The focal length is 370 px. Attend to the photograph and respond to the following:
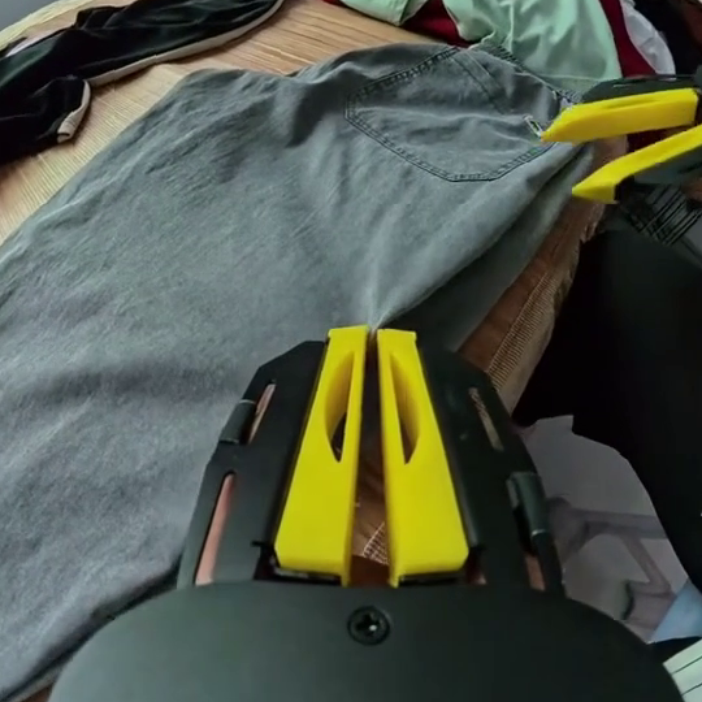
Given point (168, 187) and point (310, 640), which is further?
point (168, 187)

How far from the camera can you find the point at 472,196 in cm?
27.4

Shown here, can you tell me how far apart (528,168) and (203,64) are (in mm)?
464

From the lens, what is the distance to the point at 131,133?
0.27 m

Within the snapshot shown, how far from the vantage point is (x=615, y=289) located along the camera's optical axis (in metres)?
0.31

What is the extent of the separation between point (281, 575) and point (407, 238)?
0.24 meters

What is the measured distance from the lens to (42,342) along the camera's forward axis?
214 millimetres

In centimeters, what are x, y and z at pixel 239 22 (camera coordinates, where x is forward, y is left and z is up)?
(44.7, 19.4, 54.2)

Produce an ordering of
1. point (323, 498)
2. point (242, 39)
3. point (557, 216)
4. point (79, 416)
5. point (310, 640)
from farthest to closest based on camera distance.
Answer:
point (242, 39), point (557, 216), point (79, 416), point (323, 498), point (310, 640)

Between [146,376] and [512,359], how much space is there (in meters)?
0.25

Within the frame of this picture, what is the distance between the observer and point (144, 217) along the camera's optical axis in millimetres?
248

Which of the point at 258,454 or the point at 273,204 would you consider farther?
the point at 273,204

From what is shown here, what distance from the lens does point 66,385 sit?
0.666 ft

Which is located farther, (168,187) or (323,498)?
(168,187)

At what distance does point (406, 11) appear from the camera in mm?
488

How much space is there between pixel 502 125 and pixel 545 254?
0.569 feet

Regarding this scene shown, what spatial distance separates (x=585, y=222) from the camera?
0.32 metres

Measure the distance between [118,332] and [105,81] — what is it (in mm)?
427

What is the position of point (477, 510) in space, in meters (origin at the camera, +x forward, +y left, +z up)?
(0.069, -0.026, -0.033)

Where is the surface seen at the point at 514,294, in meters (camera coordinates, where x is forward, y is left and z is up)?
(0.262, -0.125, 0.043)

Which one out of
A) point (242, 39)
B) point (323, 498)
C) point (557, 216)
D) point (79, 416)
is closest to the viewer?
point (323, 498)

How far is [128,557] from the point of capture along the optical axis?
0.553 ft

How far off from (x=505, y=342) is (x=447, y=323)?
4.7 cm
